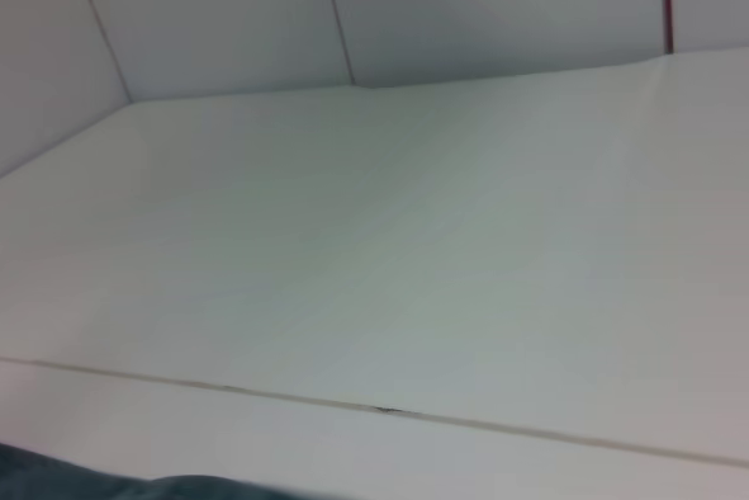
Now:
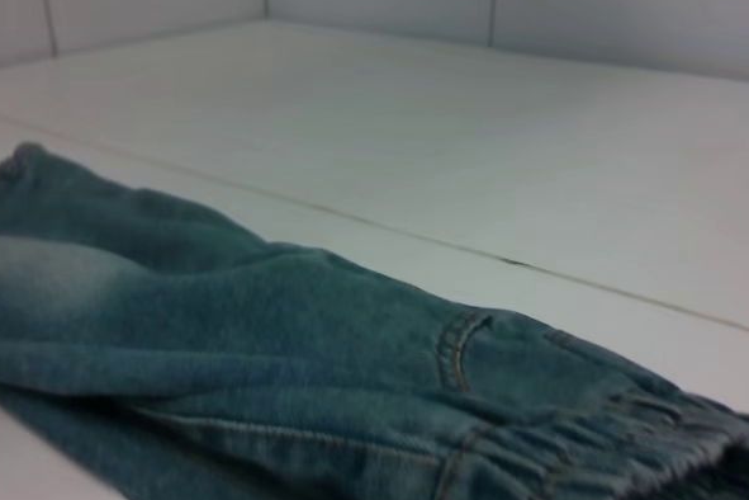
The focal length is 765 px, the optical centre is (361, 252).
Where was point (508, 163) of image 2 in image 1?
[377, 256]
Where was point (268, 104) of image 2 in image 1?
[133, 235]
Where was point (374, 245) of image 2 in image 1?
[247, 427]
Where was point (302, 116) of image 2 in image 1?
[168, 243]
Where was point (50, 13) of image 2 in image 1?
out of view
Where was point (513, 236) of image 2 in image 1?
[386, 370]
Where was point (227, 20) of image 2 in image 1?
[85, 124]
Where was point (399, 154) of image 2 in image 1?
[269, 273]
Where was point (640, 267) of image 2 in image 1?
[510, 381]
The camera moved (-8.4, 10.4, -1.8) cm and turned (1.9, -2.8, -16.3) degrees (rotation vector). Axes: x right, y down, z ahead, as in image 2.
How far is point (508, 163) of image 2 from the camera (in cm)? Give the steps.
In image 1: (377, 256)
Lens distortion: small
Corrected for the turn = (377, 256) rotated by (-1.9, 2.8, 16.3) degrees = (409, 291)
Disparity in y = 291 - 163 = 128 px
Pixels from centre = 291 - 252 = 39 px
Depth = (focal length * move down - pixels from centre * move ahead) / disparity = (765 * 10.4 - 39 * (-1.8)) / 128 = (7956 - (-70.2)) / 128 = 8026.2 / 128 = 62.7 cm
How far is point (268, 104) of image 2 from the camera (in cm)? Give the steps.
In image 1: (133, 235)
Lens distortion: small
Corrected for the turn = (133, 235) rotated by (-1.9, 2.8, 16.3) degrees = (183, 203)
Disparity in y = 203 - 104 = 99 px
Pixels from centre = 203 - 252 = -49 px
Depth = (focal length * move down - pixels from centre * move ahead) / disparity = (765 * 10.4 - (-49) * (-1.8)) / 99 = (7956 - 88.2) / 99 = 7867.8 / 99 = 79.5 cm
